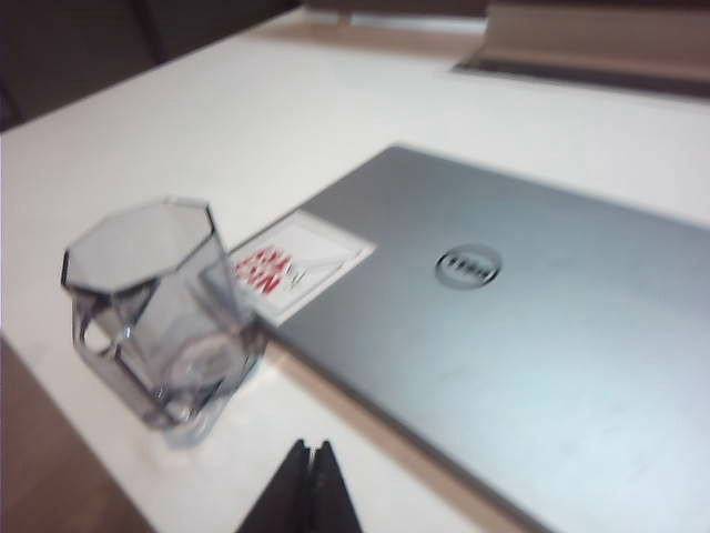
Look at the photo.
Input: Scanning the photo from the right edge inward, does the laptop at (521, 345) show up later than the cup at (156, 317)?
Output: no
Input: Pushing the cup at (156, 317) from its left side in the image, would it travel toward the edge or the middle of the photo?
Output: the middle
